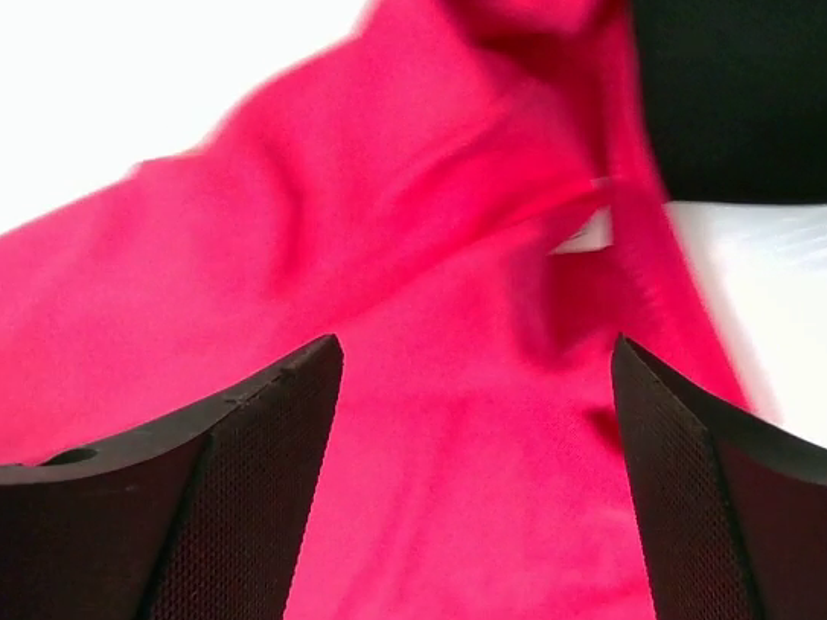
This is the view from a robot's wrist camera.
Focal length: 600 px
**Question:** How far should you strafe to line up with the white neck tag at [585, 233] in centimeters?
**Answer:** 4 to the right

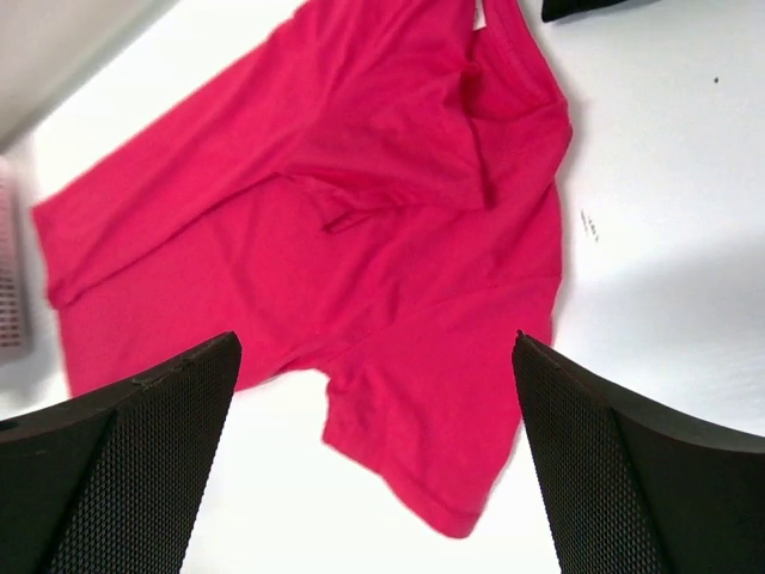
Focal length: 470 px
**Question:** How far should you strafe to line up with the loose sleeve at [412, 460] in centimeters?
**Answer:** 2 to the right

